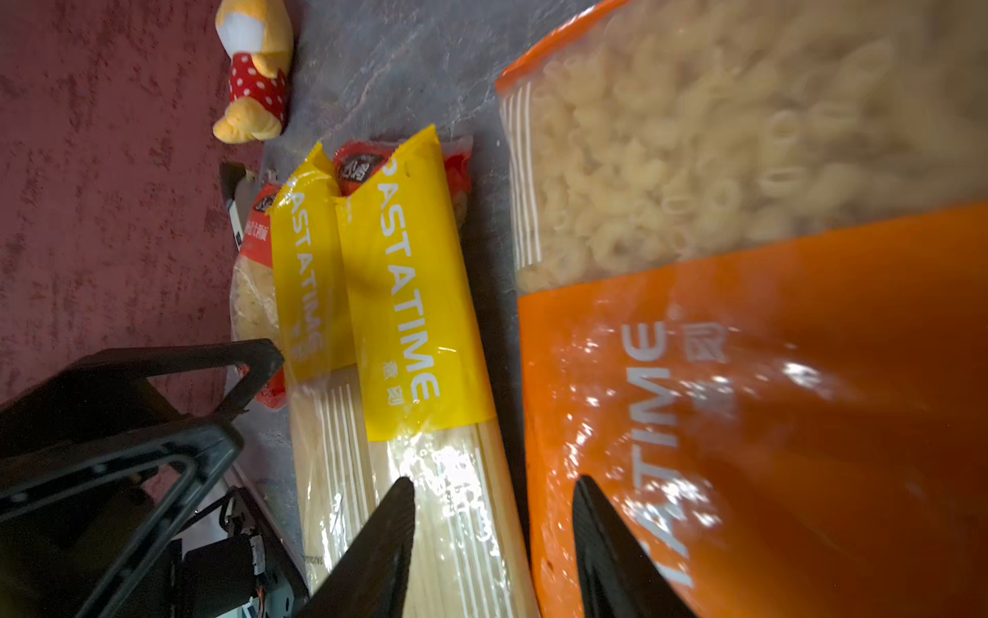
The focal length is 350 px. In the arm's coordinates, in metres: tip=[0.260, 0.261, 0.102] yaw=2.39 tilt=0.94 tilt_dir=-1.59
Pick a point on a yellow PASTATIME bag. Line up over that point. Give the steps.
Yellow PASTATIME bag: pixel (420, 353)
Where the gripper would land: (585, 457)
Offset right in the picture ≈ -0.081 m
Offset up in the picture ≈ 0.041 m
Picture right, in the arm's axes = (cos(yaw), sin(yaw)) = (cos(2.39), sin(2.39)) = (-0.731, 0.683)
Picture up, in the arm's axes = (-sin(yaw), cos(yaw)) = (-0.683, -0.731)
Move = offset right · picture right + offset up · picture up = -0.081 · (-0.731, 0.683) + 0.041 · (-0.683, -0.731) = (0.031, -0.085) m
Goal = tip + move = (0.260, 0.261) + (0.031, -0.085) = (0.291, 0.176) m
Distance to move = √(0.031² + (-0.085)²) = 0.090 m
Lined up before the move (within 0.02 m)? 0.090 ≥ 0.02, so no
